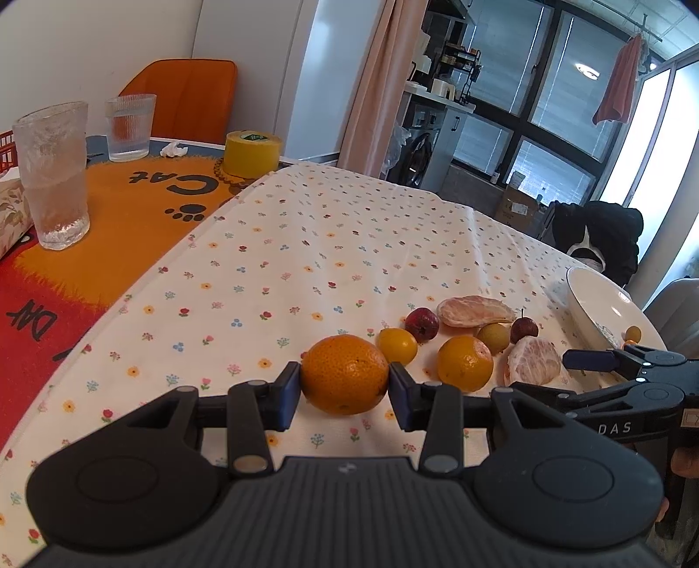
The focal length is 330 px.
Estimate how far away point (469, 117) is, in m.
2.376
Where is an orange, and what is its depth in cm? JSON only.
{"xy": [344, 374], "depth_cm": 13.1}
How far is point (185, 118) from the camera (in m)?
0.806
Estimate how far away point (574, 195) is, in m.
2.189
